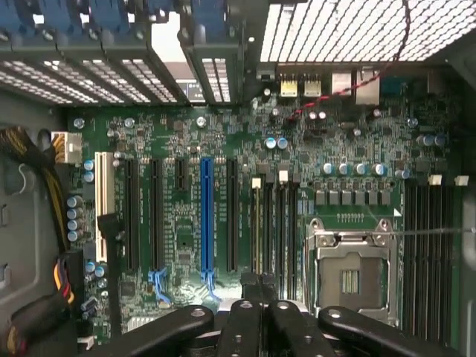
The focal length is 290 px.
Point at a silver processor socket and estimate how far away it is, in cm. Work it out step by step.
Location: (349, 275)
Edge pixels: (305, 270), (396, 272)
Size in pixels = √((396 - 305)² + (272 - 270)²) = 91 px
Physical size ≈ 7.6 cm
Depth = focal length × physical size / size in pixels = 290 × 7.6 / 91 = 24.2 cm
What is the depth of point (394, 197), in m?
0.240
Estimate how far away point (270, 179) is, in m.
0.221
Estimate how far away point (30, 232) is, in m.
0.211
